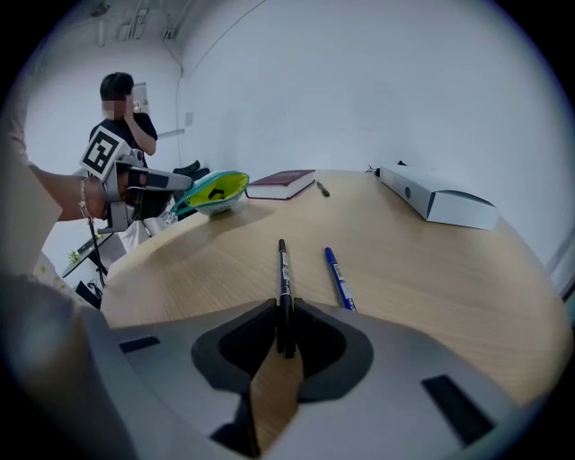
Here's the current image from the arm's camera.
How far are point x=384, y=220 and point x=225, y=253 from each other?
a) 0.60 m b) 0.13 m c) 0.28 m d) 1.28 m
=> c)
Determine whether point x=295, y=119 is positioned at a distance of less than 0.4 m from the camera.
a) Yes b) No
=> b)
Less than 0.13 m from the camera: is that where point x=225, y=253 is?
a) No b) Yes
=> a)
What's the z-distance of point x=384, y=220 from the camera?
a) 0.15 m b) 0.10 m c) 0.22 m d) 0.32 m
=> c)
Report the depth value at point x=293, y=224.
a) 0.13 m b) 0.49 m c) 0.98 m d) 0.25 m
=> d)
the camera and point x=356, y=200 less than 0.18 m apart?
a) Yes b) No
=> b)
